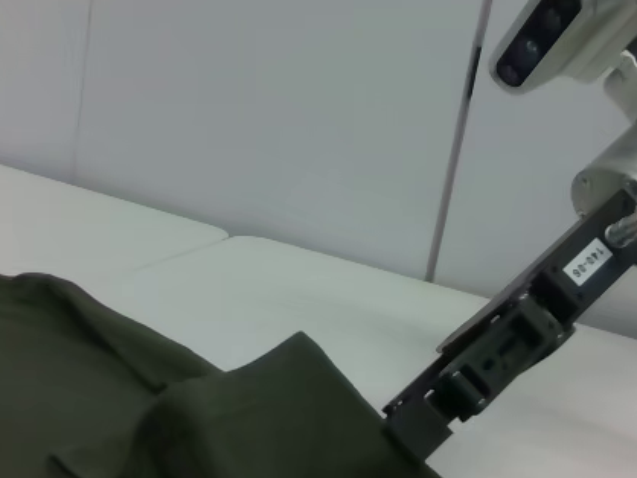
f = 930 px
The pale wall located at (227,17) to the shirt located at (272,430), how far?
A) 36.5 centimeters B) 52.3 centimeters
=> B)
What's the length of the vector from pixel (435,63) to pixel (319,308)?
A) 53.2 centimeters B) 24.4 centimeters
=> B)
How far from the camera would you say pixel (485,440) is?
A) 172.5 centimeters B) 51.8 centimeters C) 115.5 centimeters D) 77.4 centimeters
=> B)
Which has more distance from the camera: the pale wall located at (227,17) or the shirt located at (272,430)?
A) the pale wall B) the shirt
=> A)
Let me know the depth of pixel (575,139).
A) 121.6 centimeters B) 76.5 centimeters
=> B)
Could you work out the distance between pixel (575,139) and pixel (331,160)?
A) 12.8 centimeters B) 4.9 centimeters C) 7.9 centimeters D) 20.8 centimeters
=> D)
